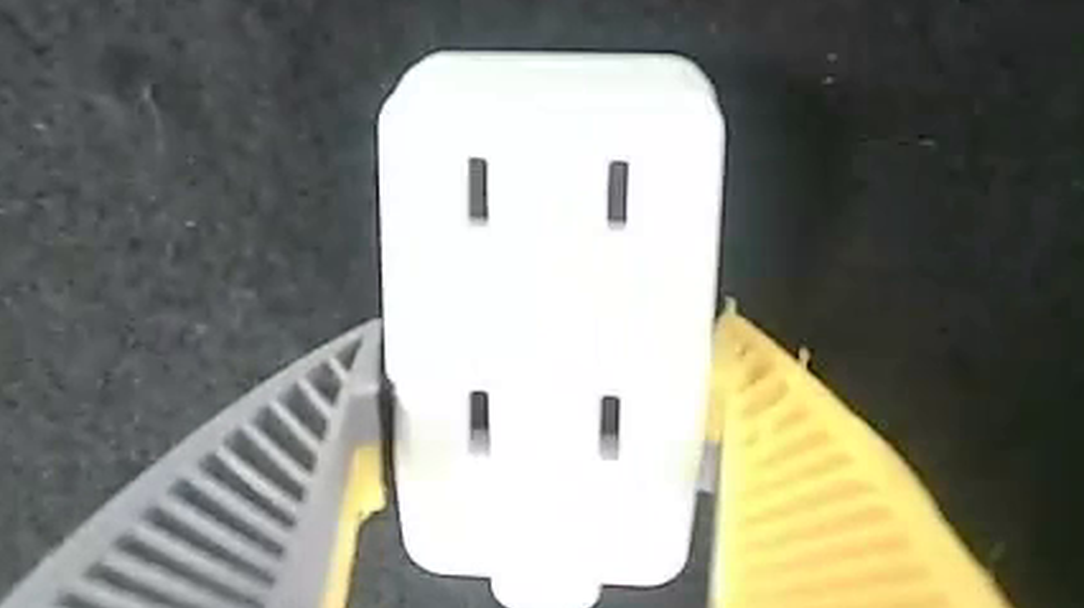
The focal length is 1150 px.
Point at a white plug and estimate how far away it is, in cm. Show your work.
Location: (548, 184)
Edges: (385, 334), (711, 334)
Apparent size = 711 - 385 = 326 px
Actual size ≈ 3.1 cm
Depth = focal length × actual size / apparent size = 1150 × 3.1 / 326 = 10.9 cm
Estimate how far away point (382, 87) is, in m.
0.12
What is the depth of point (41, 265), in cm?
13.2
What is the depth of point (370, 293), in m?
0.13
